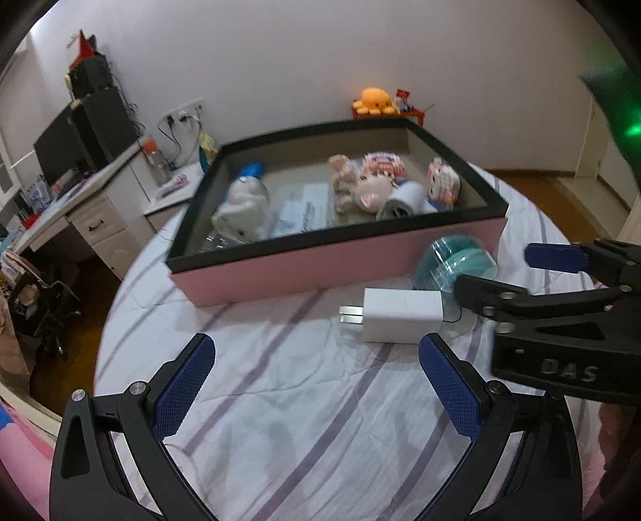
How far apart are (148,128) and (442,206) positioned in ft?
4.735

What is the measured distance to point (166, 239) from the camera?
10.98 inches

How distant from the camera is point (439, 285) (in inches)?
5.80

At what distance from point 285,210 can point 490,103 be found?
178.4cm

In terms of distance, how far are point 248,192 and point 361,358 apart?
0.577 feet

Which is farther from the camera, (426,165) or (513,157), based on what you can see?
(513,157)

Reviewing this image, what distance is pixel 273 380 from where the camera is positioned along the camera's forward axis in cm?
15.1

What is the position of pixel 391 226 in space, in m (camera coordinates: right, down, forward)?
(0.051, -0.025, 0.158)

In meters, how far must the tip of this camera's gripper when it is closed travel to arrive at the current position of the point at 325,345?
0.041

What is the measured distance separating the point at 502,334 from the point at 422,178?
26.3 cm

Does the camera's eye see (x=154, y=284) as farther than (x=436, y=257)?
Yes

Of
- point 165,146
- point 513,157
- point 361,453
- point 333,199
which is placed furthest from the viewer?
point 513,157

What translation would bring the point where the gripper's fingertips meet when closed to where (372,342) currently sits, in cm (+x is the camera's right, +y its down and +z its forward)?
(4.0, 1.9, 3.0)

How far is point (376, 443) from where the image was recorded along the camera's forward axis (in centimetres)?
11.4

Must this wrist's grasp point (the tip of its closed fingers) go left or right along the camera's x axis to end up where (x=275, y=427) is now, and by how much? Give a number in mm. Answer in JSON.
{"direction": "left", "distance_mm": 25}

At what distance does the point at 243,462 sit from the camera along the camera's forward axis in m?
0.113

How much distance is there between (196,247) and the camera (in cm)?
21.1

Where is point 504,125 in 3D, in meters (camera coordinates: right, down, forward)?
(1.377, -1.004, 1.168)

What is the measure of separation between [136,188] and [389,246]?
1.203 metres

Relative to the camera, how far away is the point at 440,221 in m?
0.157

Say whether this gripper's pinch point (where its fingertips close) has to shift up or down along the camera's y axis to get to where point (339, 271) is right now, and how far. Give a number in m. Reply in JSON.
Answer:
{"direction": "up", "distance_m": 0.029}

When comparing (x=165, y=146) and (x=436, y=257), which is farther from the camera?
(x=165, y=146)

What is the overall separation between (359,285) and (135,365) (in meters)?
0.211

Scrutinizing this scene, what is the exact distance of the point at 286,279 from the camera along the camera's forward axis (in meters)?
0.185

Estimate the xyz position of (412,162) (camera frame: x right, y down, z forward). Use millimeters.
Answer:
(137, -142, 308)

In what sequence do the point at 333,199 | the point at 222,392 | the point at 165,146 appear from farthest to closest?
the point at 165,146
the point at 333,199
the point at 222,392

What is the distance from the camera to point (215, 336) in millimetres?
179
